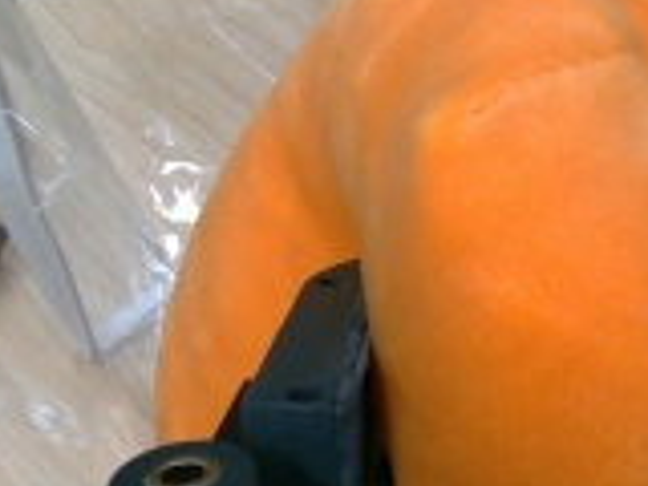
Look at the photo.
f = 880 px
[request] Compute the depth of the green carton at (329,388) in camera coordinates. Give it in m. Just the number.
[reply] Not in the image
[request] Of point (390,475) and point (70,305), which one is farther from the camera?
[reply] point (70,305)
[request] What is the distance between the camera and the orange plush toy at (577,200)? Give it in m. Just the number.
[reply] 0.072
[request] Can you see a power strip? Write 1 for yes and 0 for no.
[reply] 0
